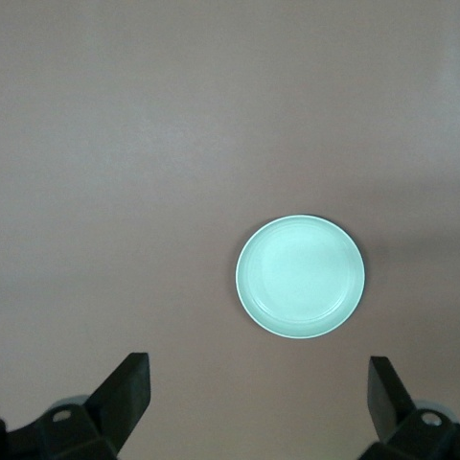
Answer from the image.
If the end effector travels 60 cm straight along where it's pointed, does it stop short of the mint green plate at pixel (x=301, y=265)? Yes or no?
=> no
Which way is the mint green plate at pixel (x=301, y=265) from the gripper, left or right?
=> right
